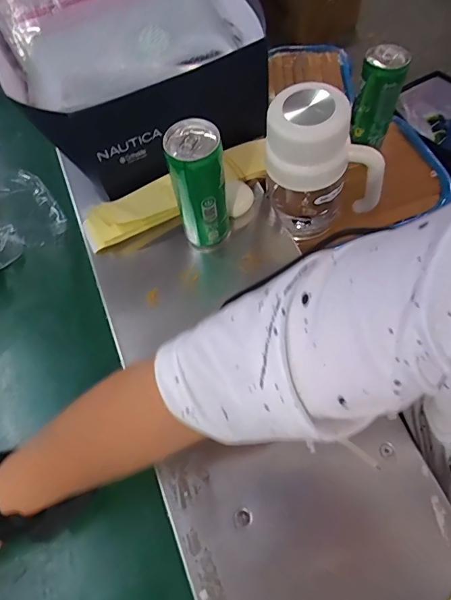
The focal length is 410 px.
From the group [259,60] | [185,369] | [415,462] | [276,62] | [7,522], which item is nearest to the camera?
[185,369]

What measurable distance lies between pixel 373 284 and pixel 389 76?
0.396 meters

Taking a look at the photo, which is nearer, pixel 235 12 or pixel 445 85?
pixel 235 12

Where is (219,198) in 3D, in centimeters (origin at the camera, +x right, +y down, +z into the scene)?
(-0.6, -10.9, 43.5)

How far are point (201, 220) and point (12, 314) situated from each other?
27.2 centimetres

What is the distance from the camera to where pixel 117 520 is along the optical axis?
409 mm

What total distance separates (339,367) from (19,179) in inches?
21.52

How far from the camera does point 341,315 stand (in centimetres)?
20.8

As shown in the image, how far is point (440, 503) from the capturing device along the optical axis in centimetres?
36.4

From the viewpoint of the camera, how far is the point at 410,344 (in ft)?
0.622

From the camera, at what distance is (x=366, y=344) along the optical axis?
203 millimetres

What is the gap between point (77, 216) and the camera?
0.535 metres

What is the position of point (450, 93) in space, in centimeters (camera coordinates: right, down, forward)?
(65.7, -60.4, 118.5)

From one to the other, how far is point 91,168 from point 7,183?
14.9 cm

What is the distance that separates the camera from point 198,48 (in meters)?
0.556

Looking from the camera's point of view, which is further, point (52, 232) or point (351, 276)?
point (52, 232)

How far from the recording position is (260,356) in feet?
0.752

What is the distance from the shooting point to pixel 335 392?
0.224 meters

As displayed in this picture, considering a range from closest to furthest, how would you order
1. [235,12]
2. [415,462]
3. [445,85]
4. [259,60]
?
[415,462], [259,60], [235,12], [445,85]

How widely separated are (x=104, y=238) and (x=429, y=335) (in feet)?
1.328

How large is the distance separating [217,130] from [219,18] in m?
0.315

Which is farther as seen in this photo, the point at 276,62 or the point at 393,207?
the point at 276,62

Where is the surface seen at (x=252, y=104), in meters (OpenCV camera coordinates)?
(0.037, -0.265, 0.548)
